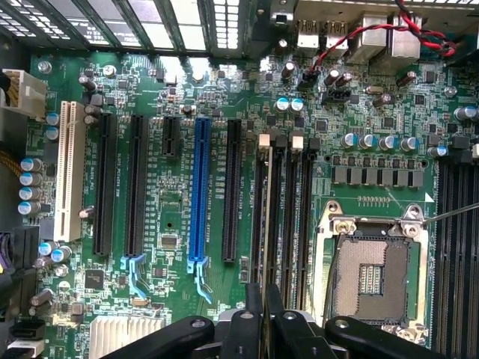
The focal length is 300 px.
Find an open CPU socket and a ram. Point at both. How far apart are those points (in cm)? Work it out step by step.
Open CPU socket: at (374, 277), depth ≈ 19.6 cm
Ram: at (267, 217), depth ≈ 19.3 cm
Offset in the image plane ≈ 8.3 cm
Depth offset = 19.6 − 19.3 = 0.3 cm
Total distance = √(offset in the image plane² + depth offset²) = √(8.3² + 0.3²) = 8.3 cm
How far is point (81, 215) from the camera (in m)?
0.181
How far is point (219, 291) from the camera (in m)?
0.194
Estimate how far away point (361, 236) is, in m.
0.195
